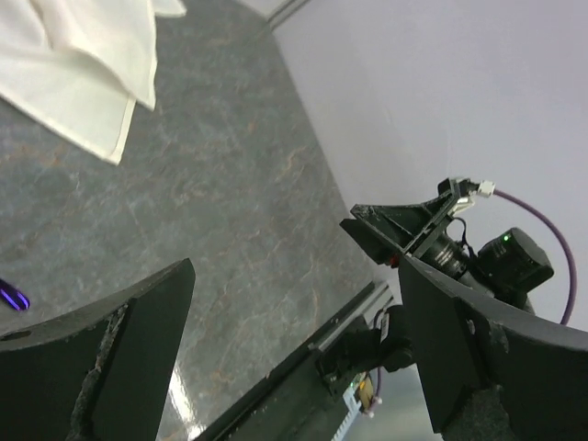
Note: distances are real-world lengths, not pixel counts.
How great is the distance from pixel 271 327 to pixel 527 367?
1.488 ft

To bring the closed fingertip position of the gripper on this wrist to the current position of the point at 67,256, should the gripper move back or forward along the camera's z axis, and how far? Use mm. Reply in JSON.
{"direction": "forward", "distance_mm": 165}

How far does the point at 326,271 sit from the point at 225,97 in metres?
0.356

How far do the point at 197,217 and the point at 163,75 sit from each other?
0.213 metres

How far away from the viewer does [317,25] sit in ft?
2.892

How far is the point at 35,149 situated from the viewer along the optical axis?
32.5 cm

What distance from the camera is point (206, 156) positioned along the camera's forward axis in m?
0.514

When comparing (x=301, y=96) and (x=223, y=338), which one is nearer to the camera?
(x=223, y=338)

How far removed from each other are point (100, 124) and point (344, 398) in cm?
51.7

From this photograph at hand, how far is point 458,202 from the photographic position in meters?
0.459

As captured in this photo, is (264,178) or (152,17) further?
(264,178)

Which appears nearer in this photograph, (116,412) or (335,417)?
(116,412)

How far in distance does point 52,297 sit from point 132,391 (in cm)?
25.4

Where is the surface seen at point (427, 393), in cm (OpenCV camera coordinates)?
(4.2, 5.6, 11.7)

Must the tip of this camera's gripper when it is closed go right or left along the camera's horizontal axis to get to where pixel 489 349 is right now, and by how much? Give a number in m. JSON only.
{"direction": "right", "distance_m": 0.044}

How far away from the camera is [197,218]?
45.7 centimetres

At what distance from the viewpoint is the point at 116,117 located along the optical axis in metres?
0.410

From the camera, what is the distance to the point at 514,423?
0.233ft

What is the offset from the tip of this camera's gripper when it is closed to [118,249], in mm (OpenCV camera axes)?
(-178, 8, 206)

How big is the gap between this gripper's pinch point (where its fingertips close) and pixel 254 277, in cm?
36.7

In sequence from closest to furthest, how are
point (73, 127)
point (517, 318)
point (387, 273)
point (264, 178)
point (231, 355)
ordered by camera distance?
point (517, 318)
point (73, 127)
point (231, 355)
point (264, 178)
point (387, 273)

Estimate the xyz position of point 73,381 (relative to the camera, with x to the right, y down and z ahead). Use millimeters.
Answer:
(-45, 32, 71)

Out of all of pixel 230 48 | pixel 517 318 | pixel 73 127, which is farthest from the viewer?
pixel 230 48

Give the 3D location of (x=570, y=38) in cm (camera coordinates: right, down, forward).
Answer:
(50.2, -34.2, 66.1)

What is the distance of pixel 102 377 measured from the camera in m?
0.082

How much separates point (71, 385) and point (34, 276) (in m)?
0.276

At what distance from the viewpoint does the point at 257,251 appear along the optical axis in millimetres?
531
